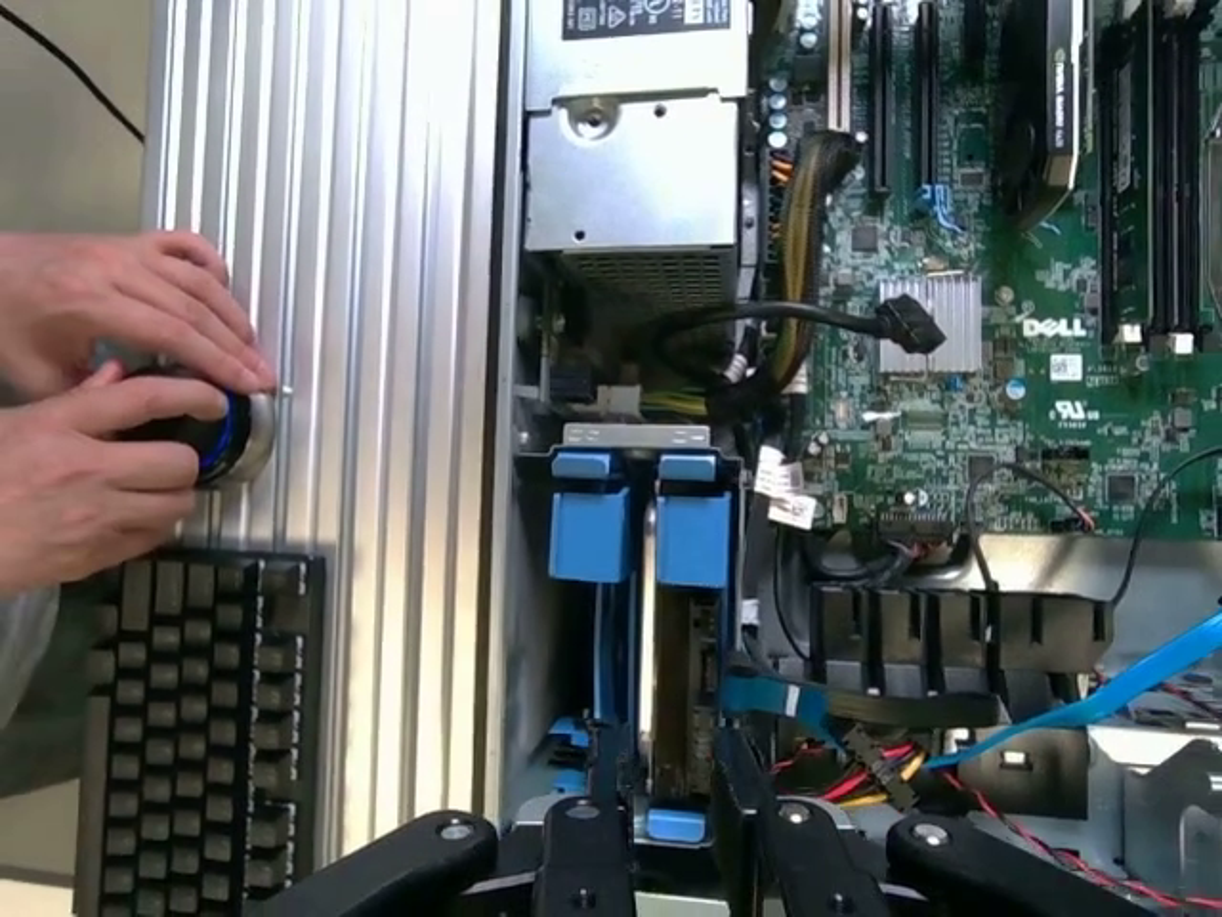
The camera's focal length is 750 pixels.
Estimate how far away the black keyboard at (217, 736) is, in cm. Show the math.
True size ≈ 12.4 cm
Edges: (86, 730), (317, 741)
Size in pixels = √((317 - 86)² + (741 - 730)²) = 231 px
Depth = focal length × true size / size in pixels = 750 × 12.4 / 231 = 40.3 cm
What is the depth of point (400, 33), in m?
0.424
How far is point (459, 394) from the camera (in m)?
0.408
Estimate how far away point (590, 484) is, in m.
0.230
